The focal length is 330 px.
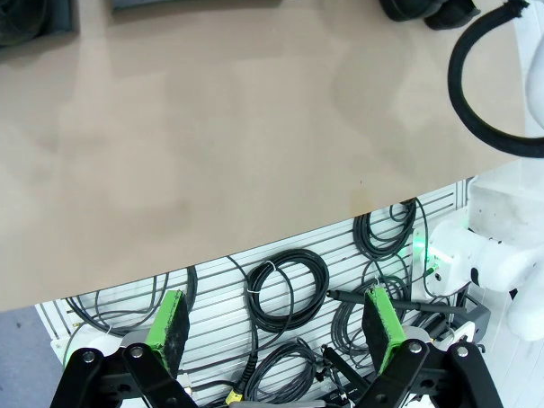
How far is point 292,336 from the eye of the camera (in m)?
0.673

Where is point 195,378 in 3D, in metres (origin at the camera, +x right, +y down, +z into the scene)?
(-0.160, 0.368, 0.603)

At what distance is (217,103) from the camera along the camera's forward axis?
379mm

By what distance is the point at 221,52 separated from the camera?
1.201ft

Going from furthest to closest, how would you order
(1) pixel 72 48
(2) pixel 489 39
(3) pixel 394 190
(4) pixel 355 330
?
(4) pixel 355 330, (2) pixel 489 39, (3) pixel 394 190, (1) pixel 72 48

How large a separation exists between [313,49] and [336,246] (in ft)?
1.329

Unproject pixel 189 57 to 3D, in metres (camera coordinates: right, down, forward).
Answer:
(-0.098, -0.175, 0.354)

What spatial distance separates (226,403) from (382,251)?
0.498 meters

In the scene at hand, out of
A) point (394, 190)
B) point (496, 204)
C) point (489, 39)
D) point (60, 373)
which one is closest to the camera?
point (394, 190)

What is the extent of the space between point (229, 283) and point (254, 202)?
0.231 m

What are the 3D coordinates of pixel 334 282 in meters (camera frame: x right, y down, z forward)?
(0.138, 0.172, 0.688)

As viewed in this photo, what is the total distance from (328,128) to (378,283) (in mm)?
445

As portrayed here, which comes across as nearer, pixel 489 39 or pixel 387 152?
pixel 387 152

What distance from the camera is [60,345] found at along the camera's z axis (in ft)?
1.578

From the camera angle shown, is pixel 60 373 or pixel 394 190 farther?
pixel 60 373

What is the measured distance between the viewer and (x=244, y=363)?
634 mm

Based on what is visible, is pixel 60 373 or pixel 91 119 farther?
pixel 60 373

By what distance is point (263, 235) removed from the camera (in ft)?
1.440

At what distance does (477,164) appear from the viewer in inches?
23.18

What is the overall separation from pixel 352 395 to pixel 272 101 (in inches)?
30.05

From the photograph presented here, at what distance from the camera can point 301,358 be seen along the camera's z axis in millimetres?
689

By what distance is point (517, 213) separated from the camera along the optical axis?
1489 millimetres

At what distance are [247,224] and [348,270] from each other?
1.171 feet
